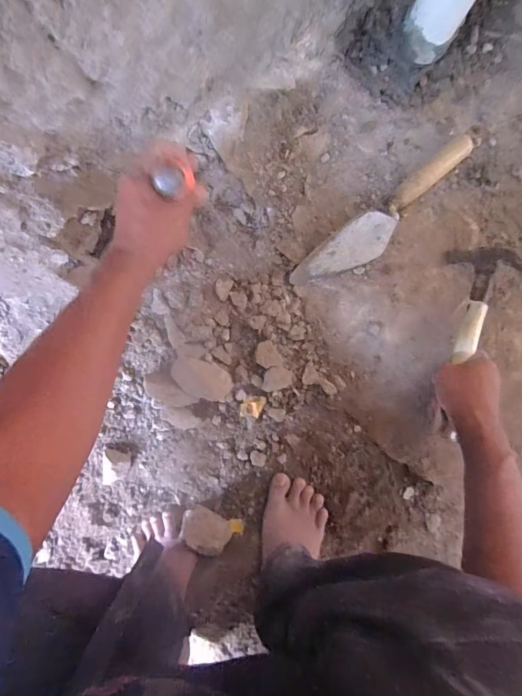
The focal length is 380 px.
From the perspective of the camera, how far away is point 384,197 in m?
0.542

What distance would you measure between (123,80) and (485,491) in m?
0.549

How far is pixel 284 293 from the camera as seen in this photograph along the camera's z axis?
55.1 cm

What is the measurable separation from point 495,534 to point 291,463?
0.936 ft

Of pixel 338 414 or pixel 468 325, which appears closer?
pixel 468 325

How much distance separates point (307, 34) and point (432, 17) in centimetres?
14.1

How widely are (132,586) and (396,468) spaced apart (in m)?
0.387

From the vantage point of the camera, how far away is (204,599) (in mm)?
568

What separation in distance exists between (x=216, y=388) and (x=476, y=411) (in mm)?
325

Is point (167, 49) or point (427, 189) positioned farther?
point (427, 189)

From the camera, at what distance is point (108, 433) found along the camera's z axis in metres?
0.597

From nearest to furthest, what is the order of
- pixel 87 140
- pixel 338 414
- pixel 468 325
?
pixel 87 140 → pixel 468 325 → pixel 338 414

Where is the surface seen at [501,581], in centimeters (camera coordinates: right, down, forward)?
(23.0, 22.4, 36.3)

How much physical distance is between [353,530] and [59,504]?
458 millimetres

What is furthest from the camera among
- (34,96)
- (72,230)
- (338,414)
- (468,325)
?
(338,414)

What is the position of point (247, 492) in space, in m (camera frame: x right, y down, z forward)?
(-0.021, 0.231, 0.607)

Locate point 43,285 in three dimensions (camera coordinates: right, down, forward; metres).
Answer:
(-0.252, -0.071, 0.440)

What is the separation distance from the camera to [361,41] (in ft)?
1.601

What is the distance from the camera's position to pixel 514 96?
0.532 meters

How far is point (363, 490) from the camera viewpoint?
0.589 meters

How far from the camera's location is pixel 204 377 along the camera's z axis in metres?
0.519

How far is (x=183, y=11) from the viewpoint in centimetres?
33.2

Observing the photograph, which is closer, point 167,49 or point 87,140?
point 167,49
